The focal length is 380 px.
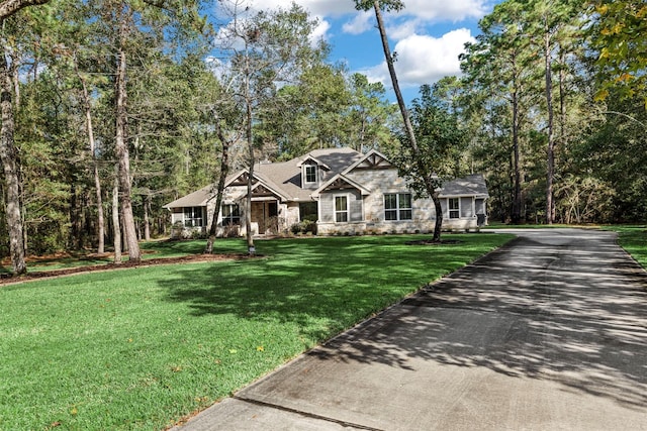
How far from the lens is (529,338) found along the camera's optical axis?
193 inches

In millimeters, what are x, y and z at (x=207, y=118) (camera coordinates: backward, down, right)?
(-16938, -4272, -5095)

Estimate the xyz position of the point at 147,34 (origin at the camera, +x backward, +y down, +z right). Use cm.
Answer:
(-1516, -713, -695)

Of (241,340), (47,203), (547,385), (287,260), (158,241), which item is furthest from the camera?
(158,241)

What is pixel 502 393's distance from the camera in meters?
3.50

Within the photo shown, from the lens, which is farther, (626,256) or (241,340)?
(626,256)

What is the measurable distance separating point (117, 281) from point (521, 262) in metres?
11.6

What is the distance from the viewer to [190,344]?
487 centimetres

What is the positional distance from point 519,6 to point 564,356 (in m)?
36.6

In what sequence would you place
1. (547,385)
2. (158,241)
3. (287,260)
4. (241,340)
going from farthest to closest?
(158,241), (287,260), (241,340), (547,385)

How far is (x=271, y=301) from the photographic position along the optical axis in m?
7.23

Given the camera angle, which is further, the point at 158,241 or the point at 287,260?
the point at 158,241

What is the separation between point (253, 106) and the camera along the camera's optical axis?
55.9 feet

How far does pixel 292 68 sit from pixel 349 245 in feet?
28.6

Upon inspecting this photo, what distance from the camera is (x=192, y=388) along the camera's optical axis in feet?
12.0

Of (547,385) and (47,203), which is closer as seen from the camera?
(547,385)

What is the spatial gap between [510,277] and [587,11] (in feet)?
20.0

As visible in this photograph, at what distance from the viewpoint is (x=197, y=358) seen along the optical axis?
4.38m

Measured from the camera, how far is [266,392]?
365 cm

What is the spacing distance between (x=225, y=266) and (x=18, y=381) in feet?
30.0

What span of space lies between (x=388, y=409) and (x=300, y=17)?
16.3 m

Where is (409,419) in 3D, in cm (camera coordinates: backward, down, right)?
(-310, 164, 70)

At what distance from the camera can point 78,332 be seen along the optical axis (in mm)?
5672
